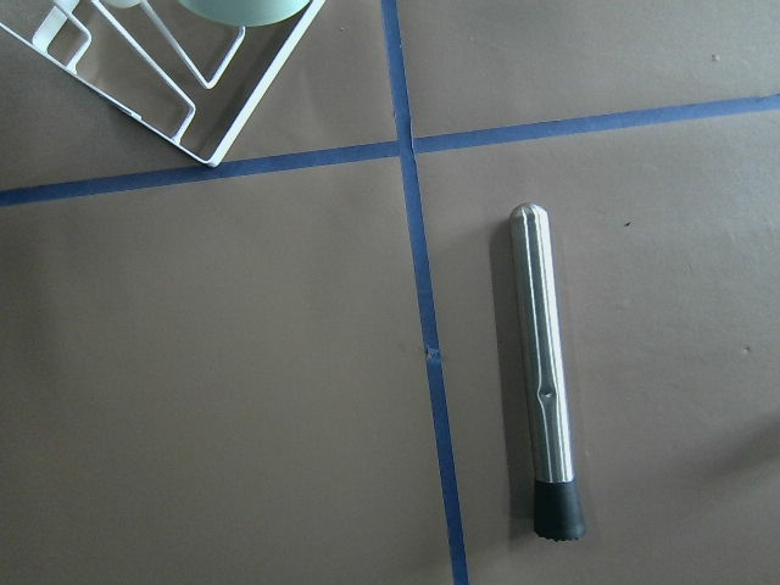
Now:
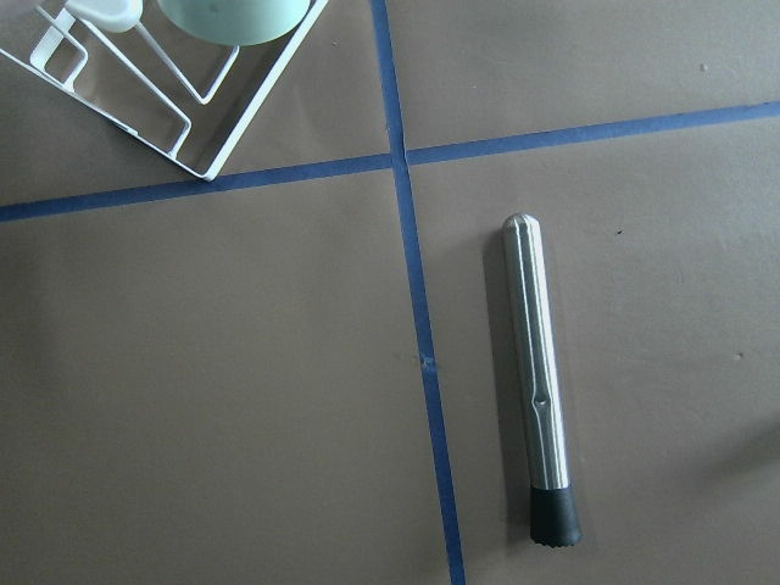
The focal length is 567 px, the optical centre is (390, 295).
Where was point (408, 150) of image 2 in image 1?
[416, 138]
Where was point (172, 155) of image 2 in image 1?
[176, 140]
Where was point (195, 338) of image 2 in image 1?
[198, 326]
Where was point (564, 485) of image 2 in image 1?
[569, 478]
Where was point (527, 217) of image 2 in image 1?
[535, 207]
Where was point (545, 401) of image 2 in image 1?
[551, 394]
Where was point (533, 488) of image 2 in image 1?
[537, 481]
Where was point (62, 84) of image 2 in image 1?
[65, 66]
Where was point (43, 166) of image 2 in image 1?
[44, 150]
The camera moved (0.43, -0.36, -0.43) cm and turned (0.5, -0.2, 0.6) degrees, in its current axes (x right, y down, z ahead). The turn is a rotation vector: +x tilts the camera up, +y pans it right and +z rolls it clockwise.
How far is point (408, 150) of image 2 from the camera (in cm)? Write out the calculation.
In image 1: (416, 138)
Lens distortion: small
Corrected for the turn = (416, 138) rotated by (-0.5, 0.2, -0.6) degrees = (416, 143)
Disparity in x = 416 − 408 = 8 px, too small to triangulate
Estimated depth ≈ 36.7 cm
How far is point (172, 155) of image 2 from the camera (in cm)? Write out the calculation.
In image 1: (176, 140)
Lens distortion: small
Corrected for the turn = (176, 140) rotated by (-0.5, 0.2, -0.6) degrees = (177, 148)
Disparity in y = 148 − 155 = -7 px, too small to triangulate
Estimated depth ≈ 35.9 cm
